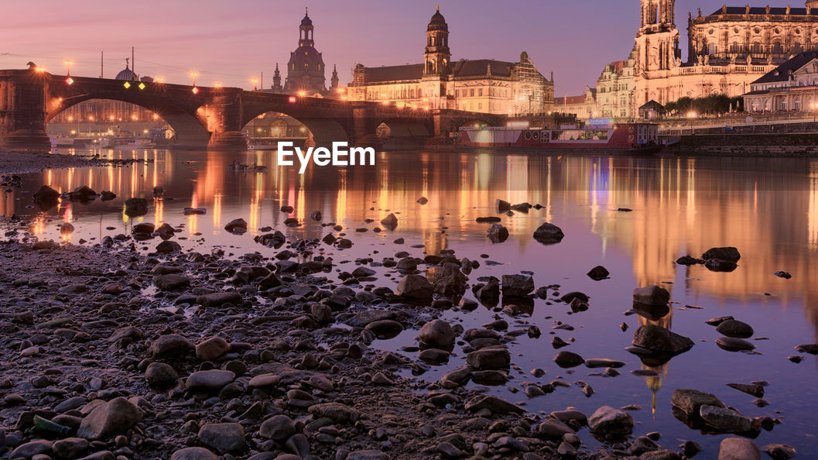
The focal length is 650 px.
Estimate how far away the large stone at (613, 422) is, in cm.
573.8
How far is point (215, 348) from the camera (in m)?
7.164
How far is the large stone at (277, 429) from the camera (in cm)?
539.1
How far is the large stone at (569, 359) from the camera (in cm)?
752.0
